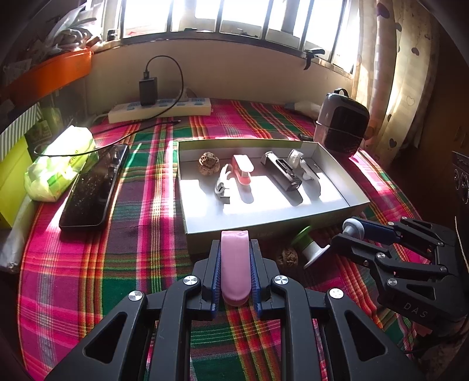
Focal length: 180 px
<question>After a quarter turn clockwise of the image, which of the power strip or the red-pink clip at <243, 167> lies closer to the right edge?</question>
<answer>the power strip</answer>
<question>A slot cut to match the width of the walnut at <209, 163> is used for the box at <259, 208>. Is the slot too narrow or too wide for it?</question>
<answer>too narrow</answer>
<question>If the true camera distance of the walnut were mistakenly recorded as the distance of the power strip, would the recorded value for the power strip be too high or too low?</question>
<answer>too low</answer>
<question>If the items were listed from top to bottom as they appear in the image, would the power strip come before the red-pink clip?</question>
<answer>yes</answer>
